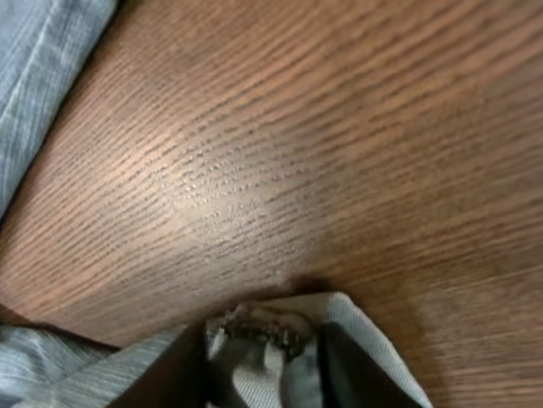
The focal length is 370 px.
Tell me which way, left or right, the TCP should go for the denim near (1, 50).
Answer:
left
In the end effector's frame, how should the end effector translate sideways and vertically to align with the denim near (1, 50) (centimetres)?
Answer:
left: 10.8 centimetres; up: 6.6 centimetres
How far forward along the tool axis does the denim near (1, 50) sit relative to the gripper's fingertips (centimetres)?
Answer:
8.4 centimetres
